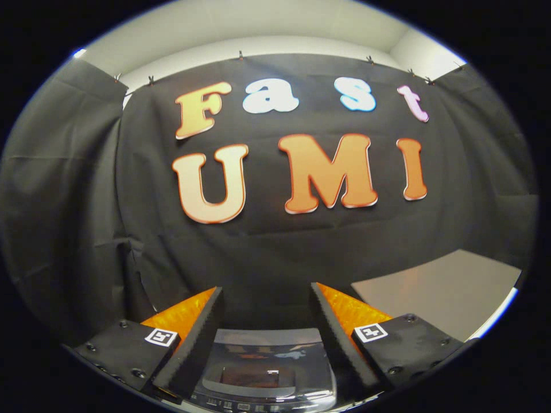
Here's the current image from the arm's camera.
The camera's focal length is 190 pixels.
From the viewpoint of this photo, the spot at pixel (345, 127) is 0.472 meters away.
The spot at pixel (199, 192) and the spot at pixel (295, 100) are 0.433 meters apart.
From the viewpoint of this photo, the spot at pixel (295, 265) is 0.498 meters away.
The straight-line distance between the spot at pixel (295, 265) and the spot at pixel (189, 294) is 0.386 meters.
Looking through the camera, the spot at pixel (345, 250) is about 0.492 meters away.
